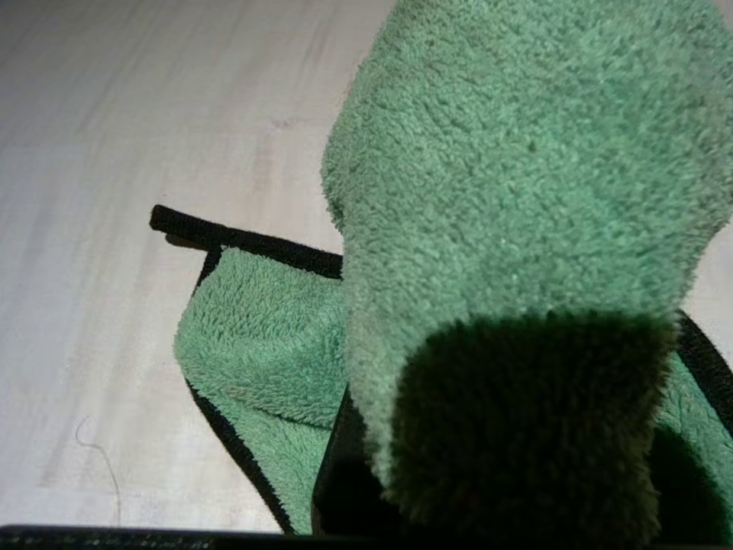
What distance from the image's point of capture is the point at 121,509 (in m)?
0.133

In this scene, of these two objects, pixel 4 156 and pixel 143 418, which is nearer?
pixel 143 418

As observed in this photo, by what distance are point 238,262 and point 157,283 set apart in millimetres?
28

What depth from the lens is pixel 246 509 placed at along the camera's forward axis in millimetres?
128

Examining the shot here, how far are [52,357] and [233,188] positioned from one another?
0.253 feet

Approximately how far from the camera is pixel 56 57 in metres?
0.235

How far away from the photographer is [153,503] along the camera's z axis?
13.1cm

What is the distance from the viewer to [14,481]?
143 millimetres

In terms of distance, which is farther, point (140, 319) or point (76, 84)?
point (76, 84)

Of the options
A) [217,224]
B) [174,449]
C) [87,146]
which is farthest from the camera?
[87,146]

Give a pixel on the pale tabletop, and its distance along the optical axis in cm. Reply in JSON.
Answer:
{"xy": [65, 228], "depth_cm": 18.3}

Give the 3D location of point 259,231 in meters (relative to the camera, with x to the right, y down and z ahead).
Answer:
(-0.034, -0.014, 0.163)

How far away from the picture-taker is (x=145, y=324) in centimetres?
15.7

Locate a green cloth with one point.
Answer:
[524, 199]

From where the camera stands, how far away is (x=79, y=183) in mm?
193

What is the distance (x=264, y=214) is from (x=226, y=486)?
0.083 metres

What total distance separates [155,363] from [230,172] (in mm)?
69

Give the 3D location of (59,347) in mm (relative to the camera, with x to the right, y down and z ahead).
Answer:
(-95, 23, 160)

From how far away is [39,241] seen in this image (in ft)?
0.602
